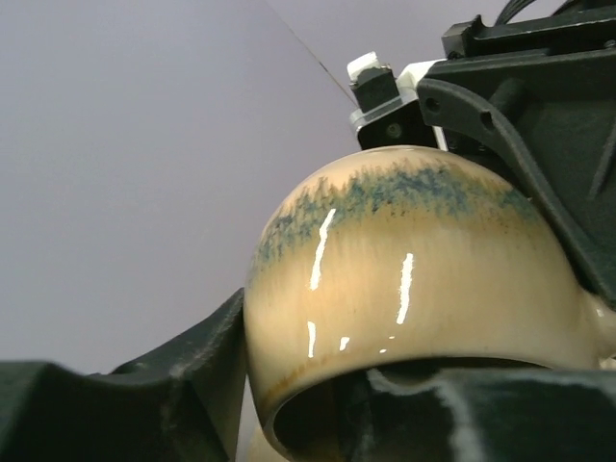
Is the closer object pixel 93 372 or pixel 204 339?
pixel 204 339

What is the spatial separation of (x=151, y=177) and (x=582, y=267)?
673 mm

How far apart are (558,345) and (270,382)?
0.067 metres

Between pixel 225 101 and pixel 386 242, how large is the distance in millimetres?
751

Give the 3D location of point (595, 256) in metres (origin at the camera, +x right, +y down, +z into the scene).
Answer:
(0.071, 0.006, 0.093)

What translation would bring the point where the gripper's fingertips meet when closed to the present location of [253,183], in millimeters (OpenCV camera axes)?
(-117, -133, 645)

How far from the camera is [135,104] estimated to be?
2.133 feet

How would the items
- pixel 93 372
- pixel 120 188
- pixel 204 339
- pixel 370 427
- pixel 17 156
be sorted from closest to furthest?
pixel 370 427 < pixel 204 339 < pixel 17 156 < pixel 93 372 < pixel 120 188

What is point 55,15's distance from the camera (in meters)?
0.586

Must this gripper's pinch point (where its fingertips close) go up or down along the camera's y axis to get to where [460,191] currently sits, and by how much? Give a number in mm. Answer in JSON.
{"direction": "up", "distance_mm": 36}

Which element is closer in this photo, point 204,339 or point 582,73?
point 204,339

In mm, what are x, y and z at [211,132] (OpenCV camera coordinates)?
(-200, -201, 736)

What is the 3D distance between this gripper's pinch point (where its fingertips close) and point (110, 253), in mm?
563

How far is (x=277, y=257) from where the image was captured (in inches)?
4.11

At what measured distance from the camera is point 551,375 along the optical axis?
3.3 centimetres

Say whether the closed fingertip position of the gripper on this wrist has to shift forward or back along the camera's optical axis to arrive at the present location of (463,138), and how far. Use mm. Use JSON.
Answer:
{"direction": "forward", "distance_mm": 26}

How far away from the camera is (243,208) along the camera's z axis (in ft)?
2.537

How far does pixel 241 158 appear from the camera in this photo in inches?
30.59

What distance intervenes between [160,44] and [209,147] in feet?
0.663

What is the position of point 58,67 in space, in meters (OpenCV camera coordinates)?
(-0.401, -0.262, 0.583)

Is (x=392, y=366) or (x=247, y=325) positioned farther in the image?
(x=247, y=325)

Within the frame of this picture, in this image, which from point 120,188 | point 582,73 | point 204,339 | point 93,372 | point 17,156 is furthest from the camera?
point 120,188

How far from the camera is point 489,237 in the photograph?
89 millimetres

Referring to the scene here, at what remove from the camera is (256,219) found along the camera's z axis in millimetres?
793

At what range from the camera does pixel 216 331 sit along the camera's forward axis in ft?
0.323

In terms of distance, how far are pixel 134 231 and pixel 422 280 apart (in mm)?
643

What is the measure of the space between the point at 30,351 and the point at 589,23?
2.251ft
